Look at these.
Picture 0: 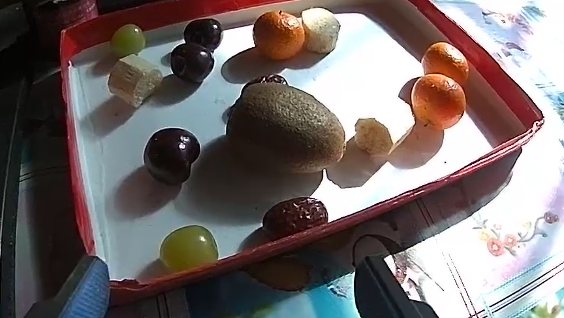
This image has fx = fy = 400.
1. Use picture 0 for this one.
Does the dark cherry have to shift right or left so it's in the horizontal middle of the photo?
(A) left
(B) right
(B)
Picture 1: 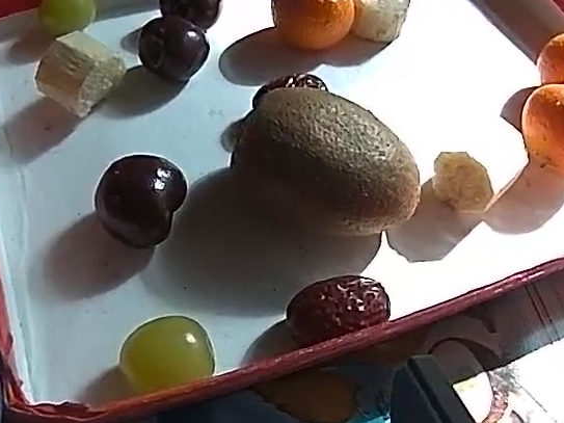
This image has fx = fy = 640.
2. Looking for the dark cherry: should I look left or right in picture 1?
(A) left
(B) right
(A)
